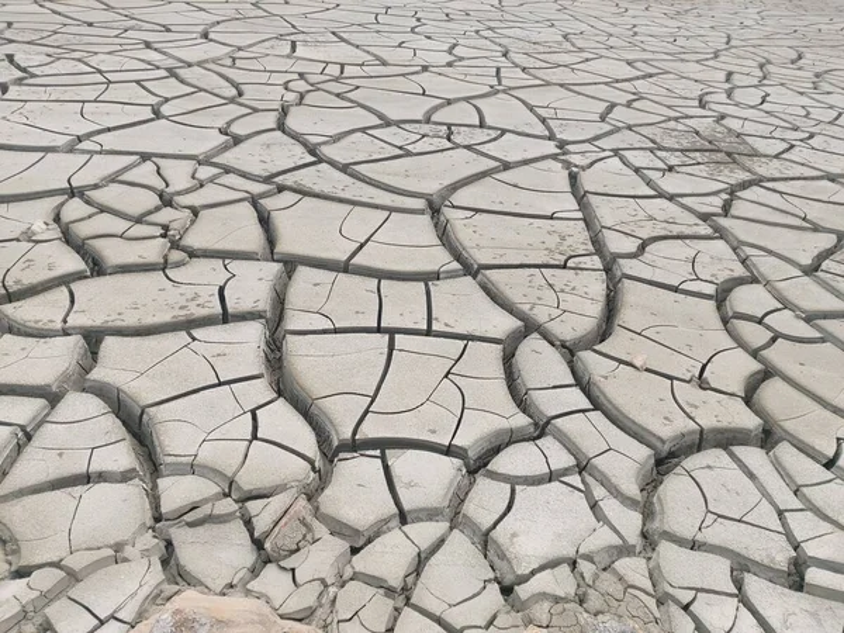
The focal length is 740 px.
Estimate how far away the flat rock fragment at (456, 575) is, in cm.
143.3
